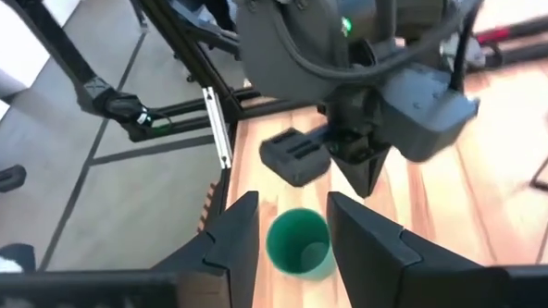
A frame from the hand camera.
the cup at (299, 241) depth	41.7 centimeters
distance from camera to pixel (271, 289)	42.1 centimeters
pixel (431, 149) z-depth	19.4 centimeters
